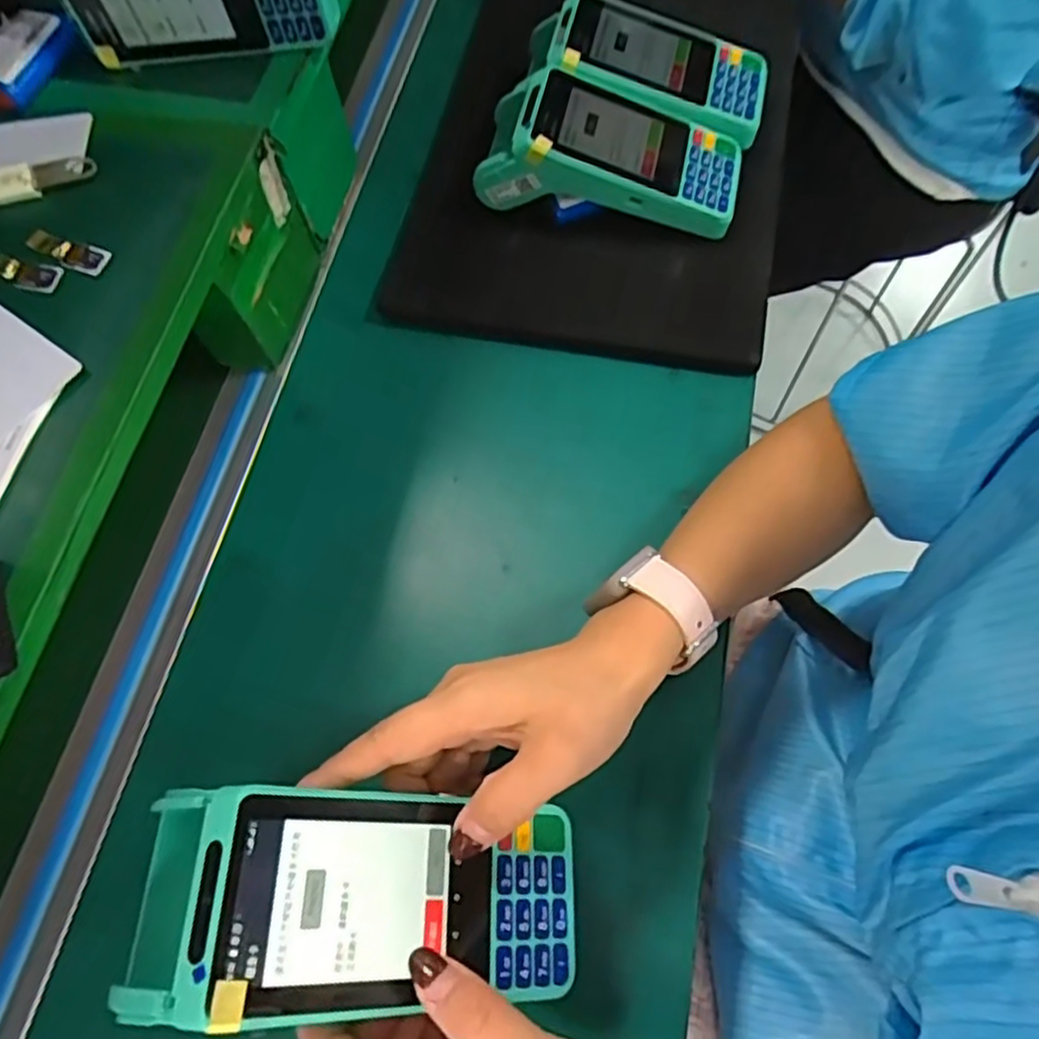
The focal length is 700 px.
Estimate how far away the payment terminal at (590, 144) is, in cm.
47.8
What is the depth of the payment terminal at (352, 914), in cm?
27.9
